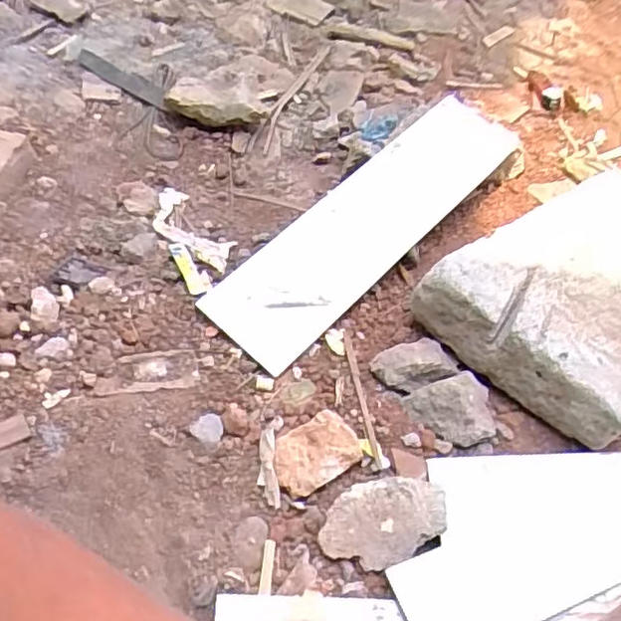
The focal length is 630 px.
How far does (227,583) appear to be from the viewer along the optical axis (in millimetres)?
435

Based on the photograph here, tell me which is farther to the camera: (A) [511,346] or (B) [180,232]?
(B) [180,232]

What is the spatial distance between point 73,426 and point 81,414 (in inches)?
0.43

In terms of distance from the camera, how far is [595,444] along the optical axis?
50.6 cm

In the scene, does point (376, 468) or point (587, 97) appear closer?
point (376, 468)

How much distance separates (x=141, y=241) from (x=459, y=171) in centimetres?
32.8

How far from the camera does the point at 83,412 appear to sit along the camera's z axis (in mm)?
505

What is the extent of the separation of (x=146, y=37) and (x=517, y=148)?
19.06 inches

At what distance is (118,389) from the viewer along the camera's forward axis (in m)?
0.522

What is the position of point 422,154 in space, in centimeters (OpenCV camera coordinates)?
(11.6, -16.1, 65.3)

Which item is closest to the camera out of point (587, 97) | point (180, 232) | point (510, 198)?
point (180, 232)

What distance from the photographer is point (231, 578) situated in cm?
43.7

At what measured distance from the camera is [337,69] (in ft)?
2.619

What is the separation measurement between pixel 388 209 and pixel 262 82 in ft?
0.875

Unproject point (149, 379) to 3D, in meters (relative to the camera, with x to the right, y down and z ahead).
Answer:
(-0.135, 0.058, 0.530)

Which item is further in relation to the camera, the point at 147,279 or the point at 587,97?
the point at 587,97

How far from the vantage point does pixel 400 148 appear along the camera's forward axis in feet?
2.160

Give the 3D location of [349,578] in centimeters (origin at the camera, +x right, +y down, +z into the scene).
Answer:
(2.8, 19.2, 45.3)

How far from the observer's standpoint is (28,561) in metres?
0.223

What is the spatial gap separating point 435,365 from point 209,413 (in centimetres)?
19.3

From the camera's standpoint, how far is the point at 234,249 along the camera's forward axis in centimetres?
62.0

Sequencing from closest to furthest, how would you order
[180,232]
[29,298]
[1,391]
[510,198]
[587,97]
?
1. [1,391]
2. [29,298]
3. [180,232]
4. [510,198]
5. [587,97]

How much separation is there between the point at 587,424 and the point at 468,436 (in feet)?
0.301
